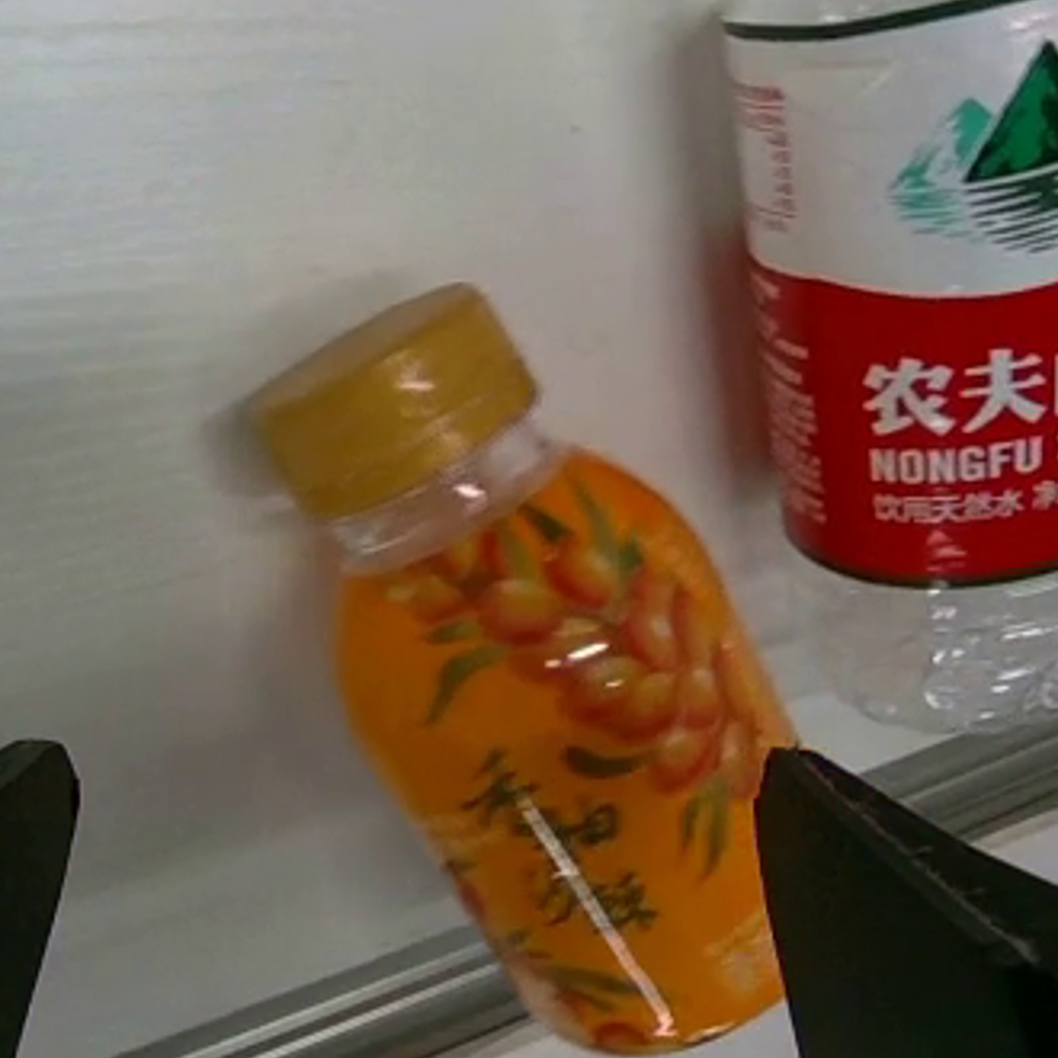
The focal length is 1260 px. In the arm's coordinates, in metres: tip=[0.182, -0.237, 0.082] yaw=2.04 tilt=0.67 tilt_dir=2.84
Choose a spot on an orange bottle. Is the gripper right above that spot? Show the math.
Orange bottle: at (543, 684)
Going straight down, the gripper lands at: (219, 579)
Gap right in the image ≈ 0.027 m
Gap up in the image ≈ 0.000 m
Image right, in the arm's axes = (cos(yaw), sin(yaw)) = (cos(2.04), sin(2.04)) = (-0.452, 0.892)
Image up, in the arm's axes = (-sin(yaw), cos(yaw)) = (-0.892, -0.452)
Move = gap right * image right + gap up * image up = 0.027 * (-0.452, 0.892) + 0.000 * (-0.892, -0.452) = (-0.012, 0.024) m
New position = tip + move = (0.182, -0.237) + (-0.012, 0.024) = (0.170, -0.213) m
Distance to move = sqrt((-0.012)^2 + 0.024^2) = 0.027 m
Lined up (within 0.02 m)? 0.027 >= 0.02, so no
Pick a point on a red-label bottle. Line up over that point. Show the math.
Red-label bottle: at (957, 331)
Going straight down, the gripper lands at: (219, 579)
Gap right in the image ≈ 0.099 m
Gap up in the image ≈ 0.041 m
Image right, in the arm's axes = (cos(yaw), sin(yaw)) = (cos(2.04), sin(2.04)) = (-0.452, 0.892)
Image up, in the arm's axes = (-sin(yaw), cos(yaw)) = (-0.892, -0.452)
Move = gap right * image right + gap up * image up = 0.099 * (-0.452, 0.892) + 0.041 * (-0.892, -0.452) = (-0.081, 0.070) m
New position = tip + move = (0.182, -0.237) + (-0.081, 0.070) = (0.101, -0.167) m
Distance to move = sqrt((-0.081)^2 + 0.070^2) = 0.107 m
Lined up to begin with (within 0.02 m)? 0.107 >= 0.02, so no
